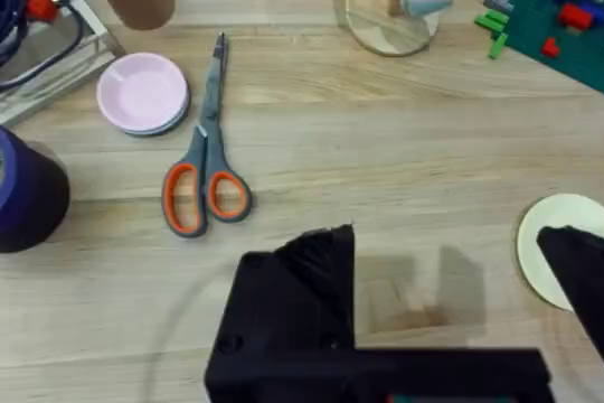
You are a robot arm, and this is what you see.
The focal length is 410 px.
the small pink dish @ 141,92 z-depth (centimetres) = 39.0
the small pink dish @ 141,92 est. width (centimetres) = 8.4
